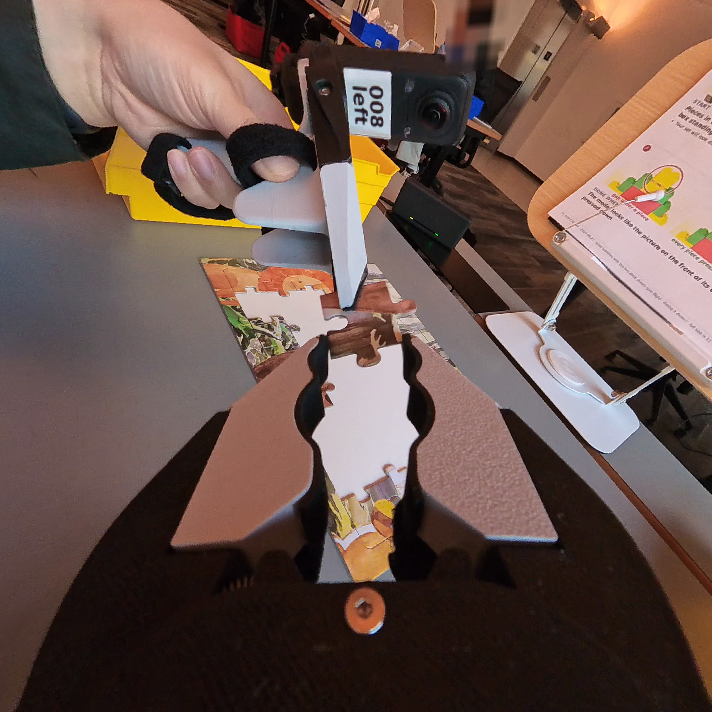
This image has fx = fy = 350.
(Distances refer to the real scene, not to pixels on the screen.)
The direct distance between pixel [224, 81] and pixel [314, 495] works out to 19.4 centimetres.
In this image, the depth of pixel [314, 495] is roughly 7.2 centimetres.
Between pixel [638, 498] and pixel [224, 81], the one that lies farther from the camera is pixel [638, 498].
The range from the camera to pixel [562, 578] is 5.5 centimetres.
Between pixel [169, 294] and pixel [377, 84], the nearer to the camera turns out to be pixel [377, 84].
